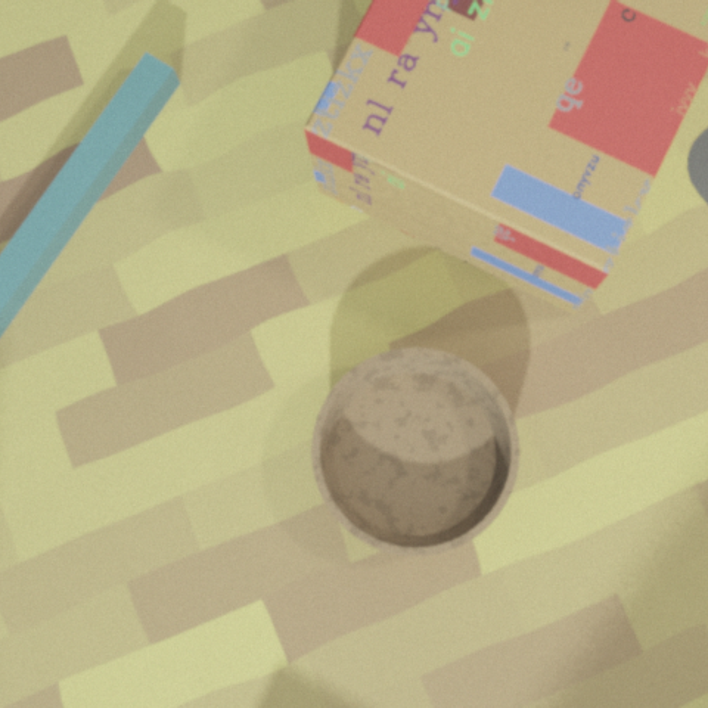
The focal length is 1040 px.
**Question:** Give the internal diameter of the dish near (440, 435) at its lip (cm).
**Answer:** 4.9 cm

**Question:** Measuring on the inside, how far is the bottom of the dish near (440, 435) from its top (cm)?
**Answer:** 1.2 cm

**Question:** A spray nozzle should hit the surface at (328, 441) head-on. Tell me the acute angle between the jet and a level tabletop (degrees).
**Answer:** 16 degrees

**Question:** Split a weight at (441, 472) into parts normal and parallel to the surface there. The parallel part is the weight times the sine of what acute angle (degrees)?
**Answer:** 0 degrees

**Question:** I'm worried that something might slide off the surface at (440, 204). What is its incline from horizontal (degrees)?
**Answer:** 90 degrees

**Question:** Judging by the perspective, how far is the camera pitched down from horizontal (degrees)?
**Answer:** 81 degrees

